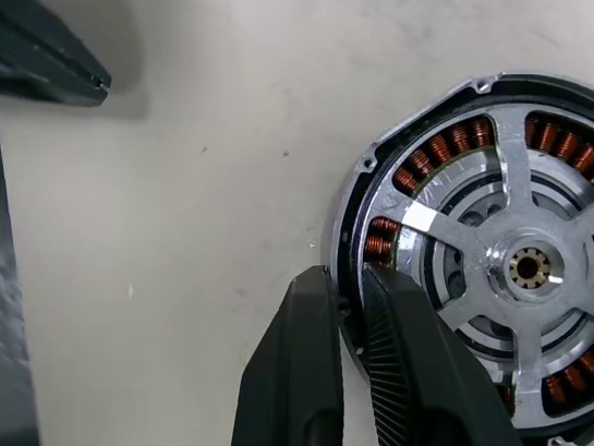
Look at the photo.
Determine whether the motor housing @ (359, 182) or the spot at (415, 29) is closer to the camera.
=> motor housing @ (359, 182)
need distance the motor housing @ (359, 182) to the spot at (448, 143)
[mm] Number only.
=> 24
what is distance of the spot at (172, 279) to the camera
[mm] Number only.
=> 124
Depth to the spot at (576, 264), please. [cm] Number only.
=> 9.4
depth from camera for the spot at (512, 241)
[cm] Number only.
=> 9.5
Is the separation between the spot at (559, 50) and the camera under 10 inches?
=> yep
